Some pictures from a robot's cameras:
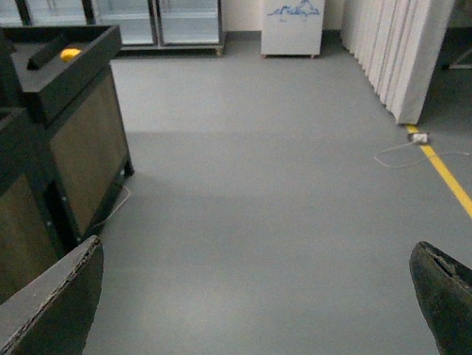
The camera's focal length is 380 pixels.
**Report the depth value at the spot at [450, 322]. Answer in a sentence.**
In this image, the depth of the spot at [450, 322] is roughly 86 millimeters.

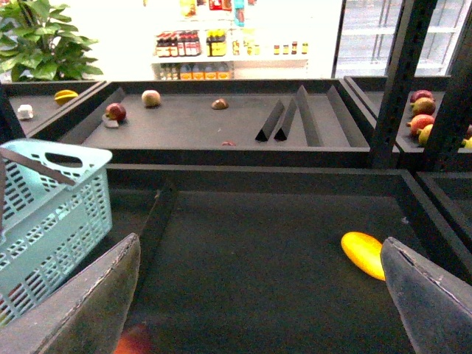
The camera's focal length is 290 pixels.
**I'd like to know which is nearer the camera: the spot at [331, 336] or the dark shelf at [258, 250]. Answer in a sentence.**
Of the spot at [331, 336] and the dark shelf at [258, 250], the lower depth value goes to the spot at [331, 336].

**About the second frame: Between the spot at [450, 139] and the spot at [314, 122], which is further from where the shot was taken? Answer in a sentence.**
Comparing the spot at [314, 122] with the spot at [450, 139], the object at greater depth is the spot at [314, 122].

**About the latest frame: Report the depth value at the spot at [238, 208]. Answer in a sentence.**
The distance from the camera to the spot at [238, 208] is 756 millimeters.

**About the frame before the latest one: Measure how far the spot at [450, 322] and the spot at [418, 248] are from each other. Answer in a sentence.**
The direct distance between the spot at [450, 322] and the spot at [418, 248] works out to 19 millimeters.

